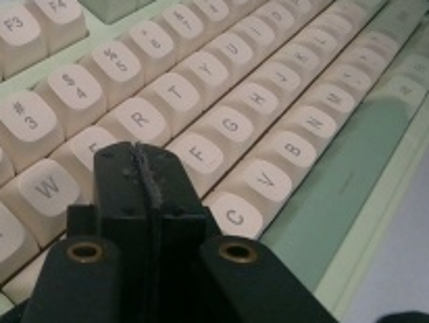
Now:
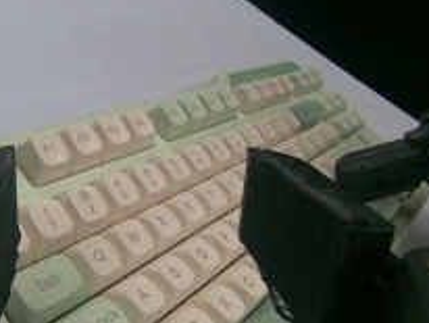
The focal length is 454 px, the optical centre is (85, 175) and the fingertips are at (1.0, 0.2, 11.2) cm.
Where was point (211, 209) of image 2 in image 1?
[176, 115]
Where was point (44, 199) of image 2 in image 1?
out of view
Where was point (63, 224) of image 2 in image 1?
out of view
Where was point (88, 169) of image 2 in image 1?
out of view
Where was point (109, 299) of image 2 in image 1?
[7, 297]
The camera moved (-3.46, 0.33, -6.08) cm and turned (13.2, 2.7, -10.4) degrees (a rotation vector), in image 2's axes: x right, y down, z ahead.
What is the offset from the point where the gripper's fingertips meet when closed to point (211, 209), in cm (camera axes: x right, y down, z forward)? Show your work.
Match in image 1: (176, 115)
Lens distortion: small
Corrected for the turn = (176, 115) rotated by (-13.2, -2.7, 10.4) degrees = (154, 235)
Shift in x = 154 − 211 = -57 px
Pixels from centre = 154 − 85 = 69 px
Depth = (focal length × move right − pixels from centre × move ahead) / shift = (454 × (-3.46) − 69 × (-6.08)) / (-57) = (-1570.84 − (-419.52)) / (-57) = -1151.32 / (-57) = 20.2 cm
Right of the camera = (x − centre x) × depth / focal length = (211 − 85) × 20.2 / 454 = 5.6 cm
Down from the camera = (y − centre y) × depth / focal length = (209 − 175) × 20.2 / 454 = 1.5 cm
Offset = (right, down, depth) − fingertips = (5.6, 1.5, 20.2) − (1.0, 0.2, 11.2) = (4.6, 1.3, 9.0) cm
Between the fingers? no
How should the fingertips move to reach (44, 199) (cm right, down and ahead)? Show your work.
Match in image 1: out of view, so can't triangulate
Depth by eye ≈ 16.8 cm
Right of the camera = (x − centre x) × depth / focal length = (44 − 85) × 16.8 / 454 = -1.5 cm
Down from the camera = (y − centre y) × depth / focal length = (199 − 175) × 16.8 / 454 = 0.9 cm
Offset = (right, down, depth) − fingertips = (-1.5, 0.9, 16.8) − (1.0, 0.2, 11.2) = (-2.5, 0.7, 5.6) cm
Between the fingers? no
